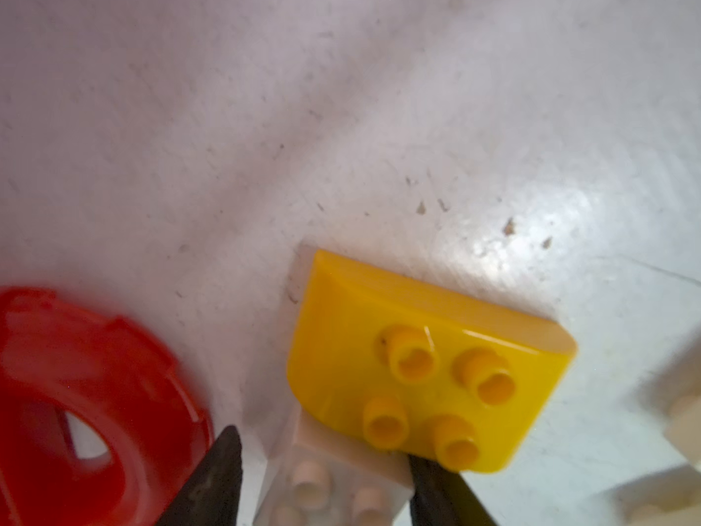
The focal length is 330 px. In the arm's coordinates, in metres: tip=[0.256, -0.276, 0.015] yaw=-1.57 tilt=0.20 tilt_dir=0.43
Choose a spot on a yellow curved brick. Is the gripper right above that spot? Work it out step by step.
Yellow curved brick: pixel (421, 364)
Going straight down, the gripper lands at: (317, 447)
Gap right in the picture ≈ 0.022 m
Gap up in the picture ≈ 0.039 m
Picture right, in the arm's axes = (cos(yaw), sin(yaw)) = (cos(-1.57), sin(-1.57)) = (0.001, -1.000)
Picture up, in the arm's axes = (-sin(yaw), cos(yaw)) = (1.000, 0.001)
Move = gap right * picture right + gap up * picture up = 0.022 * (0.001, -1.000) + 0.039 * (1.000, 0.001) = (0.039, -0.022) m
New position = tip + move = (0.256, -0.276) + (0.039, -0.022) = (0.295, -0.298) m
Distance to move = sqrt(0.039^2 + (-0.022)^2) = 0.045 m
Lined up (within 0.02 m)? 0.045 >= 0.02, so no
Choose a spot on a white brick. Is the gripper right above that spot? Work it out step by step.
White brick: pixel (330, 504)
Going straight down, the gripper lands at: (317, 447)
Gap right in the picture ≈ 0.004 m
Gap up in the picture ≈ 0.005 m (measured parallel to the ground, though from here the point appears below the landing spot)
Picture right, in the arm's axes = (cos(yaw), sin(yaw)) = (cos(-1.57), sin(-1.57)) = (0.001, -1.000)
Picture up, in the arm's axes = (-sin(yaw), cos(yaw)) = (1.000, 0.001)
Move = gap right * picture right + gap up * picture up = 0.004 * (0.001, -1.000) + 0.005 * (1.000, 0.001) = (0.005, -0.004) m
New position = tip + move = (0.256, -0.276) + (0.005, -0.004) = (0.261, -0.280) m
Distance to move = sqrt(0.005^2 + (-0.004)^2) = 0.006 m
Lined up (within 0.02 m)? 0.006 < 0.02, so yes
